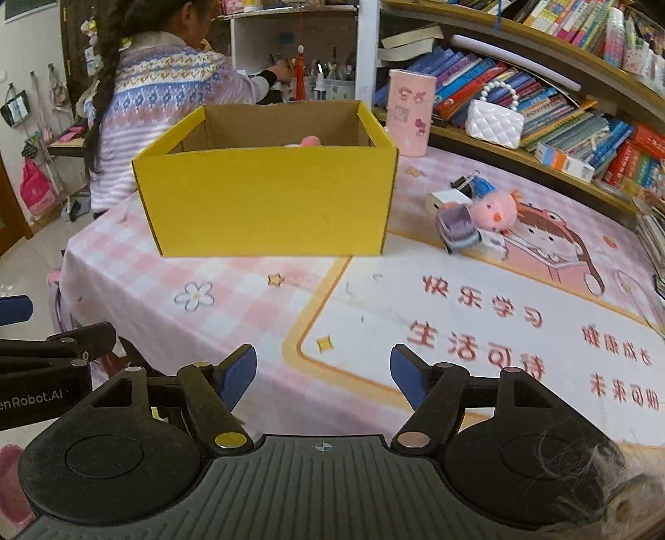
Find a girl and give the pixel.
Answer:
(158, 92)

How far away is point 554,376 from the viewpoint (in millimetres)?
209

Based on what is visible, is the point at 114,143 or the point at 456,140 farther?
the point at 456,140

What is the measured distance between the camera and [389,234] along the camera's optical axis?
13.69 inches

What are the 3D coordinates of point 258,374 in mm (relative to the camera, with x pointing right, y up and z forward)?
(-46, -73, 219)

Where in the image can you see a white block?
[447,199]

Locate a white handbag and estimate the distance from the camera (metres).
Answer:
(494, 120), 0.512 metres

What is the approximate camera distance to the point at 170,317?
251 mm

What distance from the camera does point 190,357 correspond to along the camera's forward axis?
0.256 m

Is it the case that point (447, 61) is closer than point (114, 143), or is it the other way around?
point (114, 143)

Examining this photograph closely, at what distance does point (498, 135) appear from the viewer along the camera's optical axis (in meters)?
0.528

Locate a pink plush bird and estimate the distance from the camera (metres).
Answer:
[497, 212], 0.331 metres

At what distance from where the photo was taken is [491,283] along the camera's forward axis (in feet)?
0.966

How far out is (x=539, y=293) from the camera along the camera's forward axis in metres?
0.283

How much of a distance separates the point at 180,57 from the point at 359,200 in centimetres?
41.4

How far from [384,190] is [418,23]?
61.2 cm

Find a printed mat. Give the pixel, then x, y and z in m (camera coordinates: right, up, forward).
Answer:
(498, 323), at (0.165, -0.044, 0.254)

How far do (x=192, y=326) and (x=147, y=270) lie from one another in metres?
0.102

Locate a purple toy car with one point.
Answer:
(456,227)

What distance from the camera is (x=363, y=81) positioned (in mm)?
571

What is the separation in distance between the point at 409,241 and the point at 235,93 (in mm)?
420

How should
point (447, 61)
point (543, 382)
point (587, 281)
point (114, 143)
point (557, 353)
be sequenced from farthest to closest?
point (447, 61)
point (114, 143)
point (587, 281)
point (557, 353)
point (543, 382)

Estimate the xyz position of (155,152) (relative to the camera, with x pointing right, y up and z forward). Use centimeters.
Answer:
(-16.7, 12.5, 26.5)
